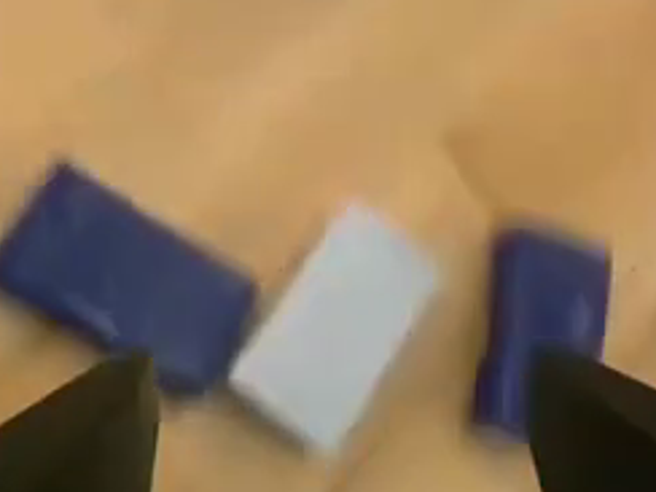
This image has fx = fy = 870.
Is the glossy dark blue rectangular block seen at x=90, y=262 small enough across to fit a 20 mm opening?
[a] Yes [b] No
[b]
